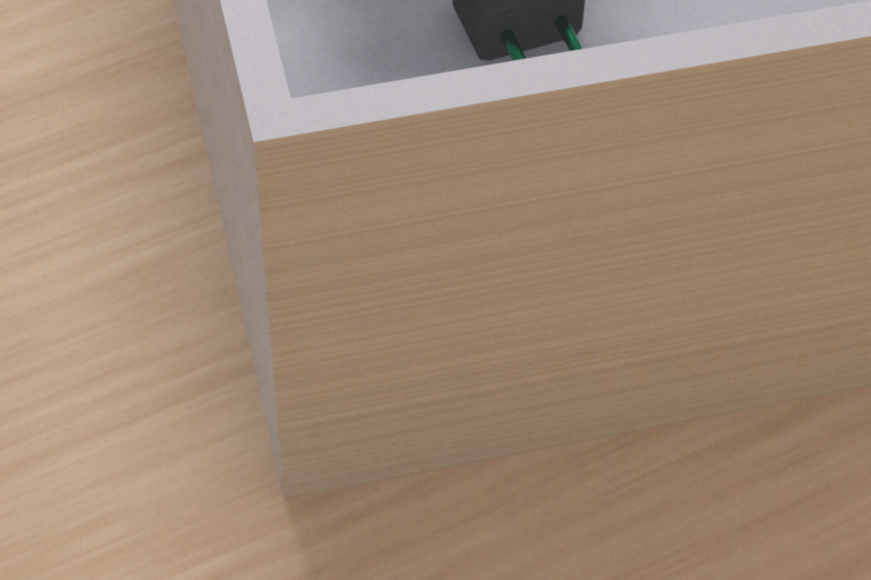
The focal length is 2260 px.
**Question:** Tell me how far it is between the spot at pixel x=616, y=438 and the plug at x=519, y=24. A rough figure will do.
**Answer:** 0.15 m

**Question:** The spot at pixel x=254, y=127 or the plug at x=519, y=24, which one's closer?
**Answer:** the spot at pixel x=254, y=127

**Question:** Kindly provide the distance between the spot at pixel x=646, y=180 and the spot at pixel x=415, y=285. A rough figure will do.
**Answer:** 0.07 m

**Question:** Check whether the spot at pixel x=563, y=4 lies at a greater depth than the spot at pixel x=415, y=285.
**Answer:** yes

**Question:** So how much further back is the spot at pixel x=616, y=438 than the spot at pixel x=845, y=68, then? A rough figure will do.
**Answer:** 0.12 m

**Question:** Depth to the spot at pixel x=646, y=180, please. A rough figure will do.
**Answer:** 0.57 m

**Question:** Please report the distance between the lens and the spot at pixel x=461, y=121. A rough figure will do.
**Answer:** 0.53 m

